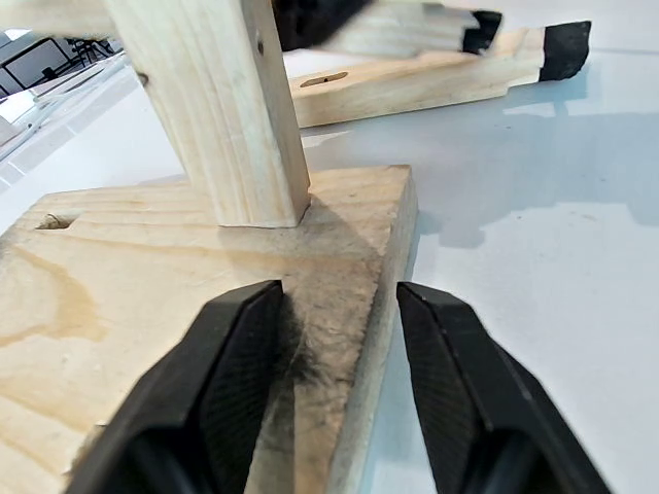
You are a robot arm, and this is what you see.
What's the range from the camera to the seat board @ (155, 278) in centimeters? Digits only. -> 12.7
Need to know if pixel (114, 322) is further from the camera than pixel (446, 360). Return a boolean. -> True
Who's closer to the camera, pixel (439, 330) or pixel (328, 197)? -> pixel (439, 330)
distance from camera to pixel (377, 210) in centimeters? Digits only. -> 11.7
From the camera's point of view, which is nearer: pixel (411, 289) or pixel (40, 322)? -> pixel (411, 289)
